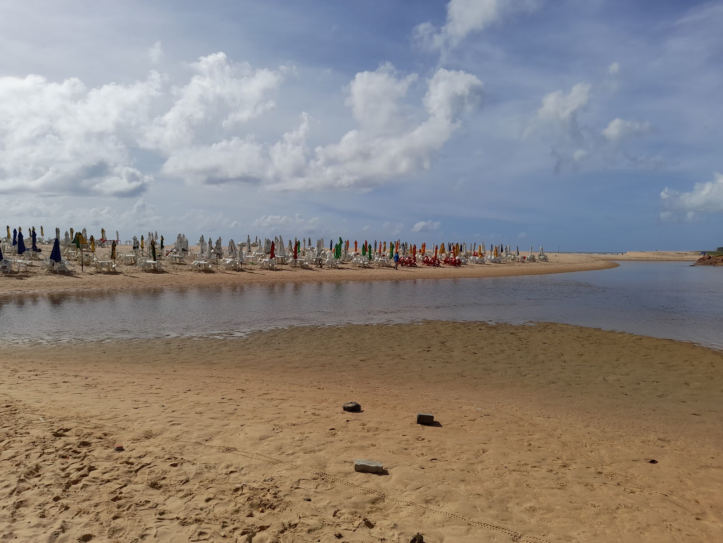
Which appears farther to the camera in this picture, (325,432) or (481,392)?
(481,392)

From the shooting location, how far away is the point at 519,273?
4009 centimetres

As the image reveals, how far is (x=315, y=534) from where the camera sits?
3.51 meters

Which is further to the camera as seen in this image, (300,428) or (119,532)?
(300,428)

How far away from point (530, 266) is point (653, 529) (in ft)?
162

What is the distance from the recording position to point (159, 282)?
2598 centimetres

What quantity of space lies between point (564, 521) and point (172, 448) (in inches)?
162

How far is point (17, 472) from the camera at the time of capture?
414cm

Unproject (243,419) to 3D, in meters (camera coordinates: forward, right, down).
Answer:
(5.81, -1.61, 2.03)

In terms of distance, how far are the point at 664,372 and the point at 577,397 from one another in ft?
10.7

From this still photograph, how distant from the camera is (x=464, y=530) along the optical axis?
12.0 feet

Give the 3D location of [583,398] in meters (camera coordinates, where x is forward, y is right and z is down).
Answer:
(7.65, 4.01, 2.30)

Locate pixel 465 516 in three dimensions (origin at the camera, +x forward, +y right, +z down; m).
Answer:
(3.86, 0.94, 2.23)

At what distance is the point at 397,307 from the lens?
61.1 ft

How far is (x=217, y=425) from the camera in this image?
5555mm

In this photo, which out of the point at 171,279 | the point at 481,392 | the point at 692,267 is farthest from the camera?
the point at 692,267

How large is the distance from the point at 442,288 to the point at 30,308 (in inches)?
824

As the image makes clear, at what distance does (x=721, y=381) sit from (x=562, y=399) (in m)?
4.07

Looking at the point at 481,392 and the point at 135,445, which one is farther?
the point at 481,392

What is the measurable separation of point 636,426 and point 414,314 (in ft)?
35.0

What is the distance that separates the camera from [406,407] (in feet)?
22.3

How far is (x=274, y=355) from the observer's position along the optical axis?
1037cm

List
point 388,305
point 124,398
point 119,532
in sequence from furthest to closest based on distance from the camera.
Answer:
point 388,305 → point 124,398 → point 119,532
